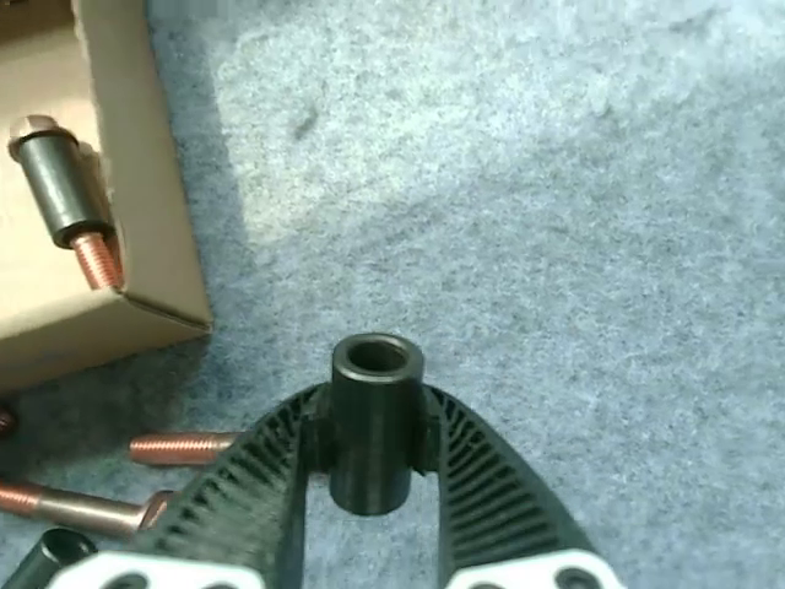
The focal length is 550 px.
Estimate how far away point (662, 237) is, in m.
0.174
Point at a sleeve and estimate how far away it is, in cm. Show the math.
Location: (374, 443)
Endpoints: (375, 514), (379, 333)
Size in pixels = √((379 − 375)² + (514 − 333)²) = 181 px
True size ≈ 3.9 cm
Distance = focal length × true size / size in pixels = 550 × 3.9 / 181 = 11.9 cm
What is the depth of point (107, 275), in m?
0.175
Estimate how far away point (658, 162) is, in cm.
17.9
